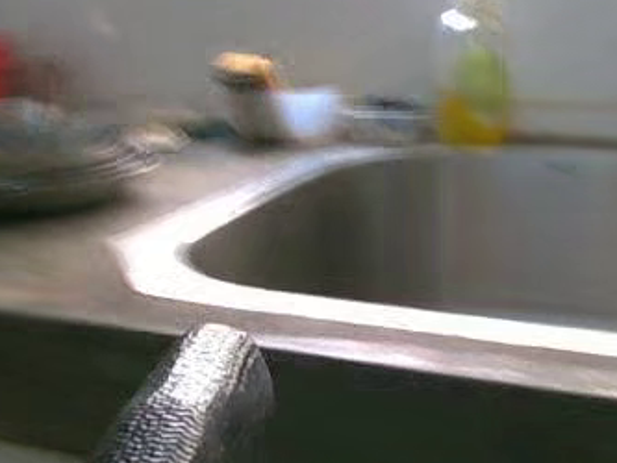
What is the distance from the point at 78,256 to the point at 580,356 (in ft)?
0.93

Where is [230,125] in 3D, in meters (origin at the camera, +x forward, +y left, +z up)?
(0.863, 0.085, 0.117)

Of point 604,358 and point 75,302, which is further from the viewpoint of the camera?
point 75,302

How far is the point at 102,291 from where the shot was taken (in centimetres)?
37.5

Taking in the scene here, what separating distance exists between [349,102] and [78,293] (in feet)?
1.64

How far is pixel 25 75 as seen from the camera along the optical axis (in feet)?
3.33

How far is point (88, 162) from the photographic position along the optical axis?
52.0 cm

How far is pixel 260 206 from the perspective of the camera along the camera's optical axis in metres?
0.56

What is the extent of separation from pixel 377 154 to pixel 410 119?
60mm

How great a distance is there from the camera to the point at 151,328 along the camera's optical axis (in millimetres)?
327

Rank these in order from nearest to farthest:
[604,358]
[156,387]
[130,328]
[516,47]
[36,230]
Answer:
[156,387] < [604,358] < [130,328] < [36,230] < [516,47]

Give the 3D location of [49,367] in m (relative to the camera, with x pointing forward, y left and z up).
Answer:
(0.357, 0.119, -0.063)

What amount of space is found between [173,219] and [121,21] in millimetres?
515

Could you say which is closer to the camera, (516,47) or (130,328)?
(130,328)

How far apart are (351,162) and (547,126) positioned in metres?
0.22

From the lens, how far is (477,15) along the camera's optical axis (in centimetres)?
71.2

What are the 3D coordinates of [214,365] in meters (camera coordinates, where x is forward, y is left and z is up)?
(0.084, 0.010, -0.015)

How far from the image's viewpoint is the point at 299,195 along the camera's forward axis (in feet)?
2.04

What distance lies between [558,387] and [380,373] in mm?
66

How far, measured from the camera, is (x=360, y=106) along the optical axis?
810 mm

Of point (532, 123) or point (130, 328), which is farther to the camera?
point (532, 123)

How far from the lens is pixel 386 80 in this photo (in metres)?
0.82

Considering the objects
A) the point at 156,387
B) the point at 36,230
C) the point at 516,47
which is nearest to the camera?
the point at 156,387
